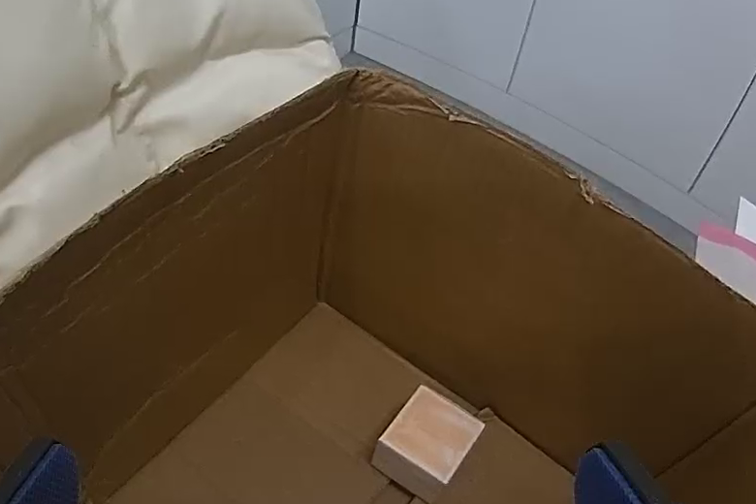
How far would I have to move to get from the small wooden cube box at <428, 440> to the open cardboard box at <523, 241> in a straight line? Around 13.6cm, point to point.
Width of the small wooden cube box at <428, 440> greater than 10cm? Return a boolean. False
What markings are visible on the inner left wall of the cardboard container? Creases and scuff lines
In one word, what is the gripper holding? Nothing
How far from the camera would you say the open cardboard box at <523, 241> is? That's 31.0cm.
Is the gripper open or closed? It is open
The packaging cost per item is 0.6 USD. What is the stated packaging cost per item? 0.6 USD
